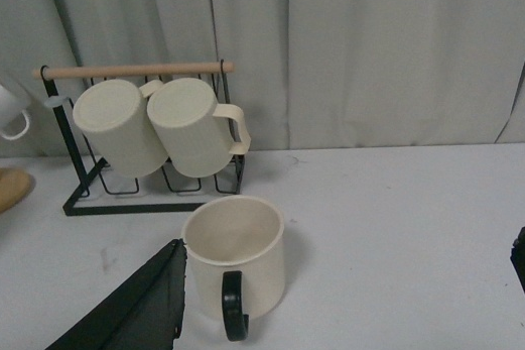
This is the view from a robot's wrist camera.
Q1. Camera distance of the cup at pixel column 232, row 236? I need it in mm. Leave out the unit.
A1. 432

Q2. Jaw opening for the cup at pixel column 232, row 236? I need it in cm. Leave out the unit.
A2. 8.2

